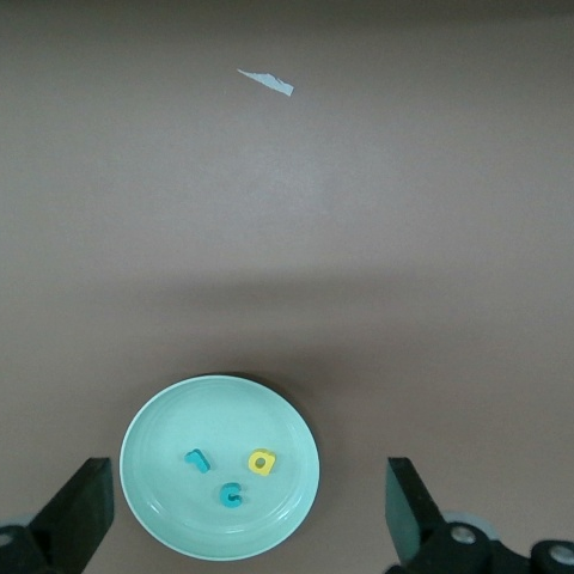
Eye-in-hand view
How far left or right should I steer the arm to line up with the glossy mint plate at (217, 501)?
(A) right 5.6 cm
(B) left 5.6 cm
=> B
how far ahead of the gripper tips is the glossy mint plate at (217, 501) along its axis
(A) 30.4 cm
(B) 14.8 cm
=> A
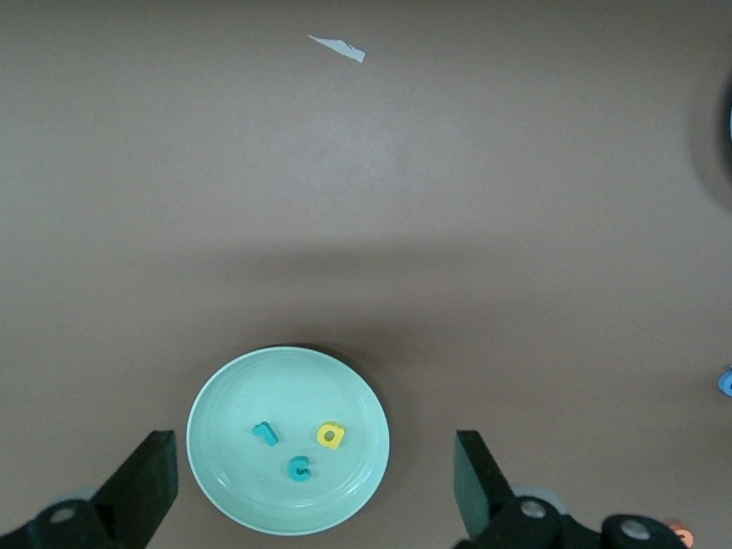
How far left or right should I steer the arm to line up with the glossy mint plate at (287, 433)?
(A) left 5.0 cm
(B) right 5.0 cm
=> A
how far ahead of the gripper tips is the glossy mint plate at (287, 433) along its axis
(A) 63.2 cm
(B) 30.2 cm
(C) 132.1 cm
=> B
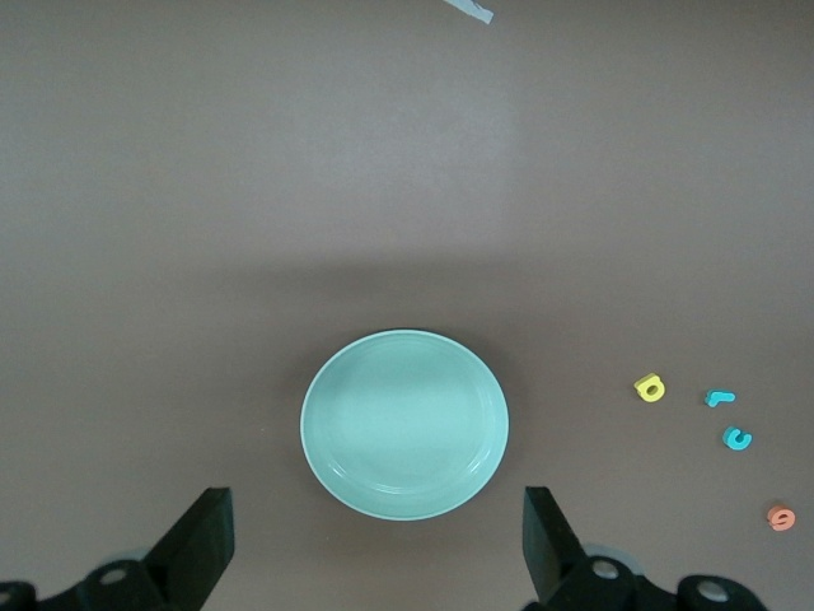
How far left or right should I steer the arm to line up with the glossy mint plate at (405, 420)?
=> Right 0.4 cm
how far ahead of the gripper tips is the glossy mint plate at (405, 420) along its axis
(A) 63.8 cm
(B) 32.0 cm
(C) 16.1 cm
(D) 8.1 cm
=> B
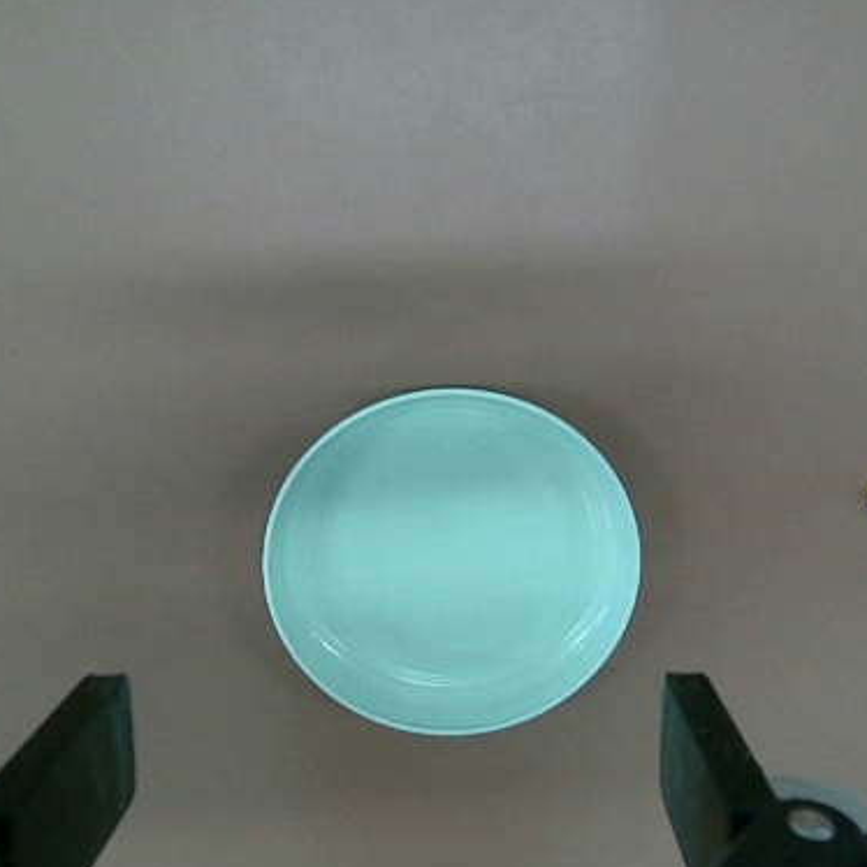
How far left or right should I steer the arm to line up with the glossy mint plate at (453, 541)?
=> Right 0.8 cm
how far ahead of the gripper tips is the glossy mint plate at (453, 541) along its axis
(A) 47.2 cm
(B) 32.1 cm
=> B
